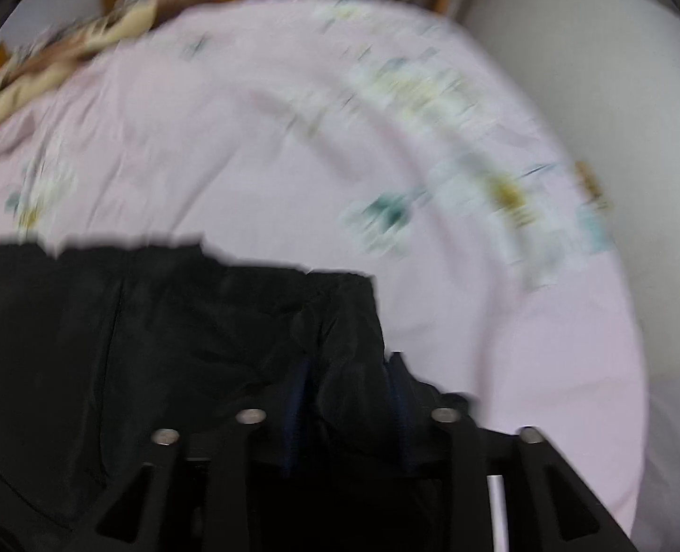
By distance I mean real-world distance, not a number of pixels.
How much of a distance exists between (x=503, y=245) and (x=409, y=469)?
0.19 metres

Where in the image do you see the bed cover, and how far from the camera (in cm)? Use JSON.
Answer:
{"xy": [300, 138], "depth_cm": 25.6}

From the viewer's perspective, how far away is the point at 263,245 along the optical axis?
217mm

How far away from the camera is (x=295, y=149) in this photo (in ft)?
0.83

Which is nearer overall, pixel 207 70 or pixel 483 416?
pixel 483 416

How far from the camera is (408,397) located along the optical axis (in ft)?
0.29

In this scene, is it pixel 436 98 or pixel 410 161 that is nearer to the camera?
pixel 410 161

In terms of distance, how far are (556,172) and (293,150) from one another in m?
0.27

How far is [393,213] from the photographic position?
22.6 cm

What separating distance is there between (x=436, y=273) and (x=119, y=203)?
0.981ft

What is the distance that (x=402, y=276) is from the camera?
20.6 cm

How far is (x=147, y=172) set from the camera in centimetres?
23.8

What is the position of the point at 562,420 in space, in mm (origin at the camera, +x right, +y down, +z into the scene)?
(162, 103, 147)

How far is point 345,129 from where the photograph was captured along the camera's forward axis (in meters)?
0.26

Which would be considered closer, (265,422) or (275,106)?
(265,422)

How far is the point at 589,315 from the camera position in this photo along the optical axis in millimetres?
170

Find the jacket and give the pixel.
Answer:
(136,340)

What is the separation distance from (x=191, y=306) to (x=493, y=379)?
7.99 inches

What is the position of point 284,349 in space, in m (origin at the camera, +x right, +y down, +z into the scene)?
(-0.030, 0.040, 0.155)
